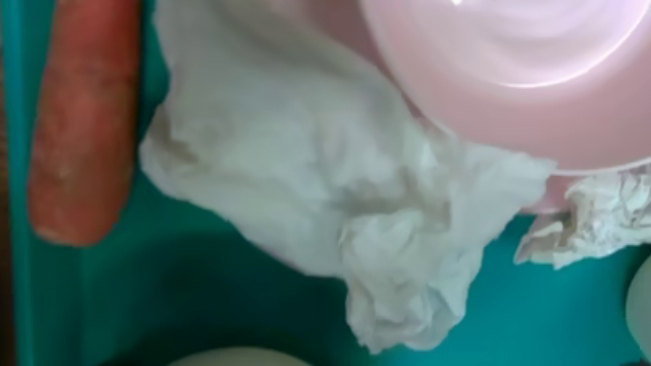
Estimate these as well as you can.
Input: Which sits closer to the camera, the spot at (315,15) or the spot at (519,281), in this frame?
A. the spot at (519,281) B. the spot at (315,15)
Output: B
Input: Relative to the camera, is the spot at (608,257) nearer than the spot at (71,28)?
A. No B. Yes
Output: A
Input: The spot at (71,28) is how far from the spot at (564,78)?
A. 2.0cm B. 3.9cm C. 7.6cm D. 15.0cm
Output: D
Input: Tell me how far into the scene the spot at (140,276) sits, measured from the camera.
A. 9.6cm B. 4.7cm C. 19.7cm D. 2.3cm
Output: C
